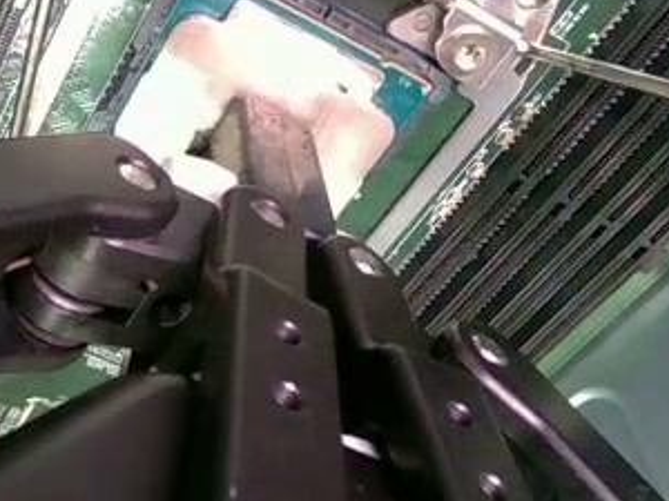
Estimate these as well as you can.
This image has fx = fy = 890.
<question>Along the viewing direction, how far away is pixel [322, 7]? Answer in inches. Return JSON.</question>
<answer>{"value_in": 5.7}</answer>
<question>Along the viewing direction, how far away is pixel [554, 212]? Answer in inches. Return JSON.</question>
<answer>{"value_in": 6.9}</answer>
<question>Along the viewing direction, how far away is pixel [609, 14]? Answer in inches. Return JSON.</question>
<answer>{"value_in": 6.1}</answer>
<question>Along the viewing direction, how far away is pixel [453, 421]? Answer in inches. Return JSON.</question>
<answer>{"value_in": 3.9}</answer>
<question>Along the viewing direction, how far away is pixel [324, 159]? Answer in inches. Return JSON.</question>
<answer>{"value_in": 6.2}</answer>
